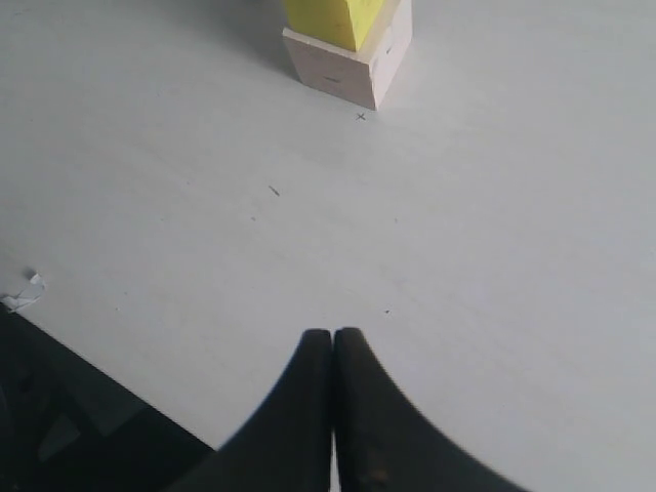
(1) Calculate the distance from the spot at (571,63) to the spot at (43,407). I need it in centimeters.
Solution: 63 cm.
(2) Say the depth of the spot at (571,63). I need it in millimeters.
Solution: 446 mm.
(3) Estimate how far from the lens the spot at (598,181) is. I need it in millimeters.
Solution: 418 mm.
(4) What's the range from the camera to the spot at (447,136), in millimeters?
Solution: 452 mm.
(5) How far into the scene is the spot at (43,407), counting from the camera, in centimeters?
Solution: 55 cm.
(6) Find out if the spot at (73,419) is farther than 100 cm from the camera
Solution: No.
